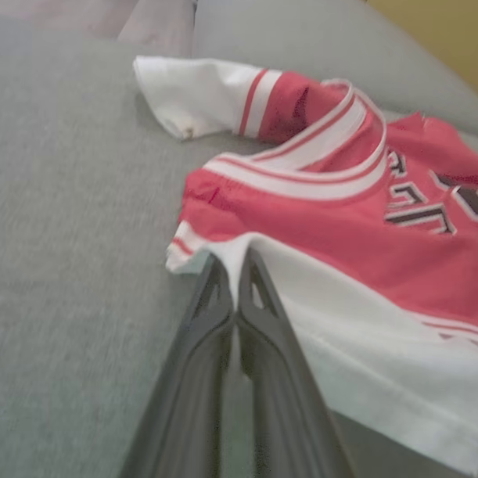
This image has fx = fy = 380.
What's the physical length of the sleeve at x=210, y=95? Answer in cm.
12.2 centimeters
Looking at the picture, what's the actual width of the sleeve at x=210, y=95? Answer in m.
0.044 meters
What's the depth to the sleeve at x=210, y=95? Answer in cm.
24.0 centimeters
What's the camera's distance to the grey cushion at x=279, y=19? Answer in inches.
27.3 inches
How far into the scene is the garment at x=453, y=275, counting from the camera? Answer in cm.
19.5 centimeters
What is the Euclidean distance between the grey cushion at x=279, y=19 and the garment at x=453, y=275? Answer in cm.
64.4 centimeters
